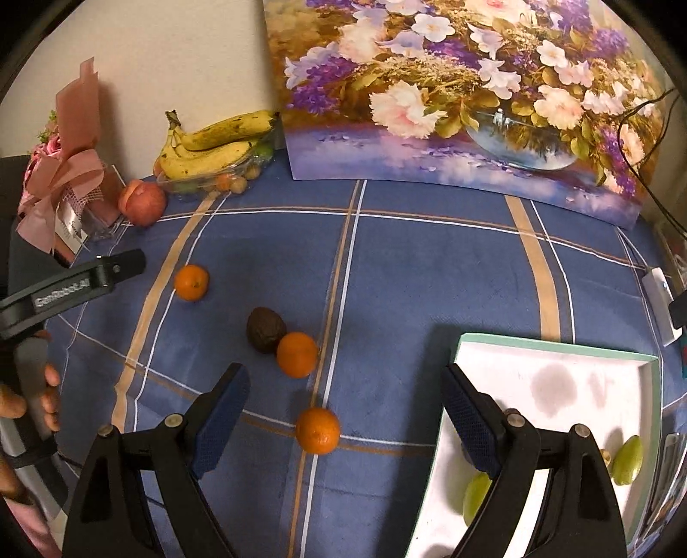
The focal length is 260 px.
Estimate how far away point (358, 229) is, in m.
0.275
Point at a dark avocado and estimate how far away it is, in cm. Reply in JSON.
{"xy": [265, 329], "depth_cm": 20.6}
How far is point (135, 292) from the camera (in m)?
0.277
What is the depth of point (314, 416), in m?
0.166
